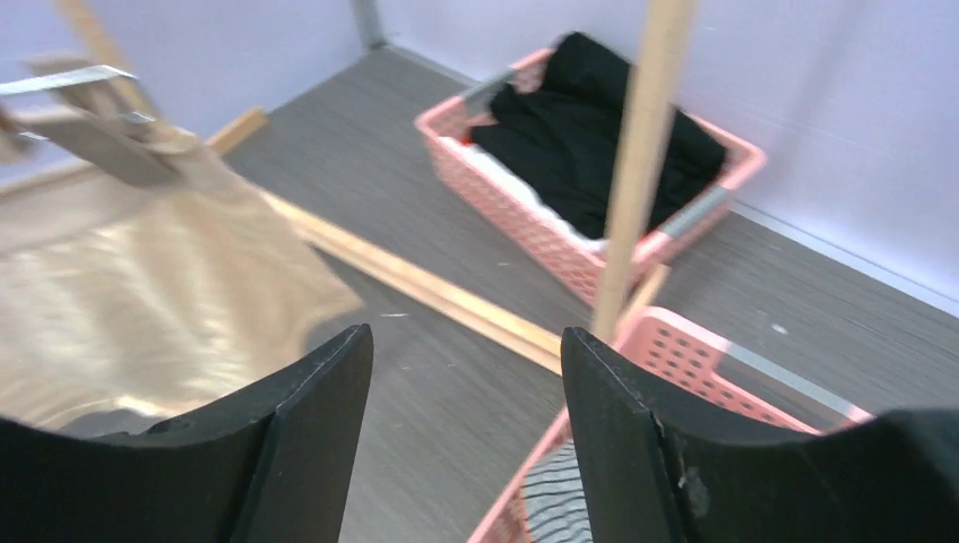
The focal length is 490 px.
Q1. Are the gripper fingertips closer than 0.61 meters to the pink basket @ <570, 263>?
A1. Yes.

